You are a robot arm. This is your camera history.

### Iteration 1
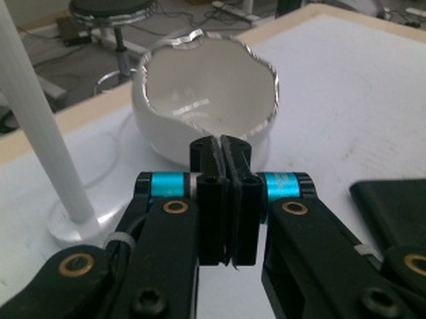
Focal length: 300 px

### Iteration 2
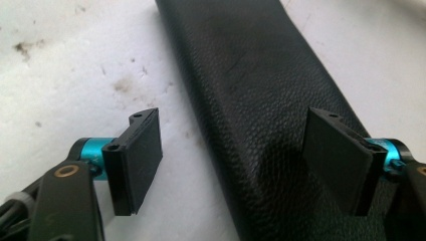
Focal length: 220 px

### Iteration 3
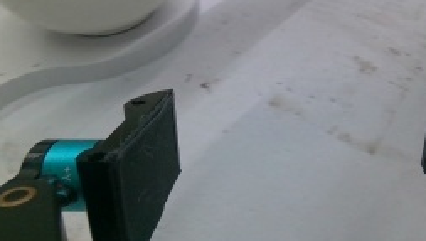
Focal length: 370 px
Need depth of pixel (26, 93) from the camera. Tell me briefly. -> The image puts pixel (26, 93) at a depth of 27 centimetres.
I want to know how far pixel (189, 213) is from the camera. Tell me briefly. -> The camera is separated from pixel (189, 213) by 20 centimetres.
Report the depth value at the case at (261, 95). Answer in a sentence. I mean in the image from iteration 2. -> The image puts the case at (261, 95) at a depth of 10 centimetres.
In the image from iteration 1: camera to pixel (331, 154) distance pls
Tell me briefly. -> Pixel (331, 154) lies at roughly 33 centimetres from the camera.
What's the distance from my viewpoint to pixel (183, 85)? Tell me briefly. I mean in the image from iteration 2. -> Along the camera's viewing axis, pixel (183, 85) is 12 centimetres out.
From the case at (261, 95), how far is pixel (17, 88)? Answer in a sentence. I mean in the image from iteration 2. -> The case at (261, 95) and pixel (17, 88) sit about 11 centimetres from each other.
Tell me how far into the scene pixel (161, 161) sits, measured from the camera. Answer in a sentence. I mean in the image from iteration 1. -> From where the picture was taken, pixel (161, 161) is about 30 centimetres away.
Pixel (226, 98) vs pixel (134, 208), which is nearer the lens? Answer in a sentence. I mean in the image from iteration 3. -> Between pixel (226, 98) and pixel (134, 208), the one more in the foreground is pixel (134, 208).
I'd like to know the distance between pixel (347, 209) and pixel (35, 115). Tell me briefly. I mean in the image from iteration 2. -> The distance of pixel (347, 209) from pixel (35, 115) is about 13 centimetres.
